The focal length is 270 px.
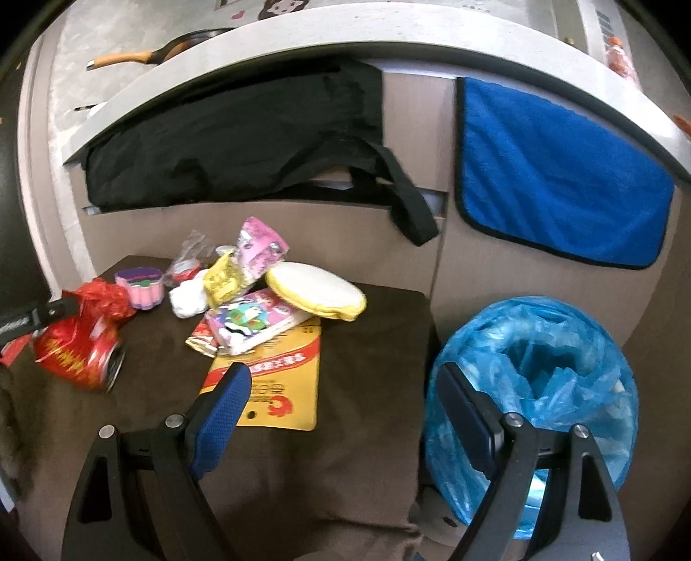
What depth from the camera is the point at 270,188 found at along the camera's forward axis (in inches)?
11.79

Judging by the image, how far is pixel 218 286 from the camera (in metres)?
0.249

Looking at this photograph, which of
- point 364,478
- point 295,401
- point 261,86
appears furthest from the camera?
point 261,86

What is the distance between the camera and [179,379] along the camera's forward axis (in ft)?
0.667

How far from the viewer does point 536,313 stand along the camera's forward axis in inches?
9.59

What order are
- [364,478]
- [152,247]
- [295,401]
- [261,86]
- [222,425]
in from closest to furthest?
1. [222,425]
2. [364,478]
3. [295,401]
4. [261,86]
5. [152,247]

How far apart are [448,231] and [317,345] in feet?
0.610

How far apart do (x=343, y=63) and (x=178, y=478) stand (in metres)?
0.327

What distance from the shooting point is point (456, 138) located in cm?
21.4

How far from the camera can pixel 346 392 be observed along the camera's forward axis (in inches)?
8.12

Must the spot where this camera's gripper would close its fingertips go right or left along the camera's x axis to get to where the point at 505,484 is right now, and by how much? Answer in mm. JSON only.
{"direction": "right", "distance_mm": 37}

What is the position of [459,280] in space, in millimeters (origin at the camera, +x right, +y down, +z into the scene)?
(141, -14, 304)

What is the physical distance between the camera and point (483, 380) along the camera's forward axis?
0.651 ft

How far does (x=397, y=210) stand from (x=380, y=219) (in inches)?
1.25

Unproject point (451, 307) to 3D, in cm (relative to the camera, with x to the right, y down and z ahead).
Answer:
(13.9, 1.9, 32.5)

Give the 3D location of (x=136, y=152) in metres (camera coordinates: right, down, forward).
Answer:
(-0.345, -0.234, 0.295)

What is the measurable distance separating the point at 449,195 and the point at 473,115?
0.093m

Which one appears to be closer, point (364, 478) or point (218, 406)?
point (218, 406)

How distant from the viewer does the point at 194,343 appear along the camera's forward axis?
22.9 cm

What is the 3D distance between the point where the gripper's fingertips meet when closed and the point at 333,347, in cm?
12.1

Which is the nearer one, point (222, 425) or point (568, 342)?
point (222, 425)

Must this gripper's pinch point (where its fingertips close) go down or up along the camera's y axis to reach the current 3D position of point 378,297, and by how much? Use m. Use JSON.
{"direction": "up", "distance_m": 0.030}

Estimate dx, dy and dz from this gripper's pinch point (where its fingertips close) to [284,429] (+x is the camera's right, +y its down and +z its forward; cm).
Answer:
(-4.5, 6.5, 4.5)

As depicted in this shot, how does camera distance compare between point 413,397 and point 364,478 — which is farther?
point 413,397

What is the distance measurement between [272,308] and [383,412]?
141mm

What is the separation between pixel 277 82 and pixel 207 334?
28.5 cm

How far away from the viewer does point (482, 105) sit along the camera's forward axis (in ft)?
0.600
